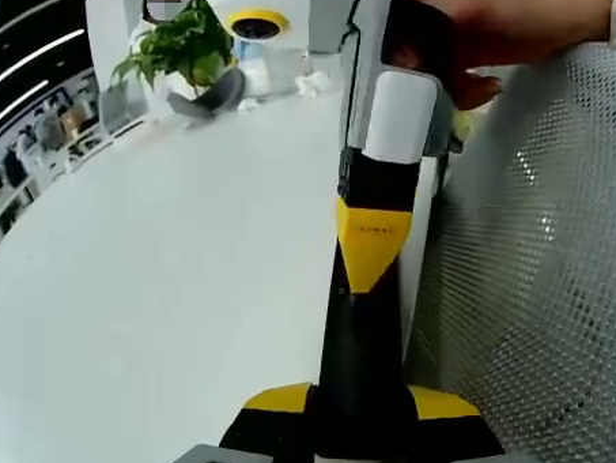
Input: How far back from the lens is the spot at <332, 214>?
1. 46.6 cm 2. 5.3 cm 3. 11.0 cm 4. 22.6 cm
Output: 4. 22.6 cm
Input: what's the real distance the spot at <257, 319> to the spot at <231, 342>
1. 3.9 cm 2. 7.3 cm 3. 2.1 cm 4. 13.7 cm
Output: 3. 2.1 cm
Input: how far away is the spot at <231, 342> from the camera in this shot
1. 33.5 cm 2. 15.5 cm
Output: 2. 15.5 cm
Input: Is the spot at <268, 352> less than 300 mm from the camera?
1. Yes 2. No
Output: 1. Yes
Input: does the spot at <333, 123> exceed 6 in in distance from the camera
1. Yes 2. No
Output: 1. Yes
